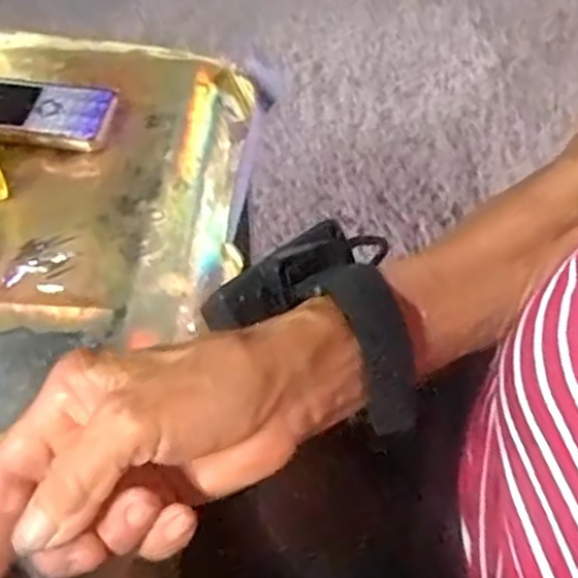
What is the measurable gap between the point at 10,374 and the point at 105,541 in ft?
0.43

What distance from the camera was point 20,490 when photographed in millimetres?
276

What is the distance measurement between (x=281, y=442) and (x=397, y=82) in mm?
1284

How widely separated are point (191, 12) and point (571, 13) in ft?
2.43

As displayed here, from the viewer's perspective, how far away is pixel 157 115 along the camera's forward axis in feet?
1.86

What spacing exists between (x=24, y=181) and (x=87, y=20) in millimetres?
1154

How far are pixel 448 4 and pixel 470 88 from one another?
251mm

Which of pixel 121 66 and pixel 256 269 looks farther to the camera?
pixel 121 66

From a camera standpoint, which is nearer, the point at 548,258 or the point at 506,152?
the point at 548,258

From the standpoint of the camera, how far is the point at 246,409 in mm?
257

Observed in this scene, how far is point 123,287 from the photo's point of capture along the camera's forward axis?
46.9cm

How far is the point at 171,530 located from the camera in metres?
0.26

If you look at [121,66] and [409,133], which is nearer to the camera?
[121,66]

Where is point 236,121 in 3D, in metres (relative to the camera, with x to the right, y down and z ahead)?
(-0.040, -0.129, 0.594)

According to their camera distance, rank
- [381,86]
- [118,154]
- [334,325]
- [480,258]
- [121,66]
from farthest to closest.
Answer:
[381,86]
[121,66]
[118,154]
[480,258]
[334,325]

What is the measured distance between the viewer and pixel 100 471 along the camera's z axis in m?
0.25

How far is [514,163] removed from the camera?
4.322 feet

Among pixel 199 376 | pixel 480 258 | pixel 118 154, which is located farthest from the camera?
pixel 118 154

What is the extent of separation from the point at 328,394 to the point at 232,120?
14.21 inches

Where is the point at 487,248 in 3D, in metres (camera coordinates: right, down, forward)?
(0.080, -0.017, 0.315)

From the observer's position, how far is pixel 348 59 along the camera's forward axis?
4.897ft

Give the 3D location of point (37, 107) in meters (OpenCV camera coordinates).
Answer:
(-0.179, -0.129, 0.547)

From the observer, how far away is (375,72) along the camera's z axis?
57.96 inches
